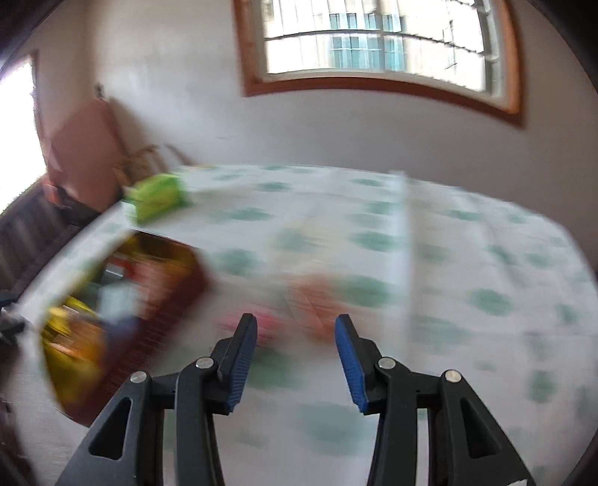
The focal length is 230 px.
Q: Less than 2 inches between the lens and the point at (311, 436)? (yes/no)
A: no
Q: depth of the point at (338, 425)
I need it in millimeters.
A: 137 millimeters
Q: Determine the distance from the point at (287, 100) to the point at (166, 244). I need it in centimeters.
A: 110.9 centimeters
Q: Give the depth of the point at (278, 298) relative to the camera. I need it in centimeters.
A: 24.0 centimeters
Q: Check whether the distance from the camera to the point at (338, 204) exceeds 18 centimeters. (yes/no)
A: yes
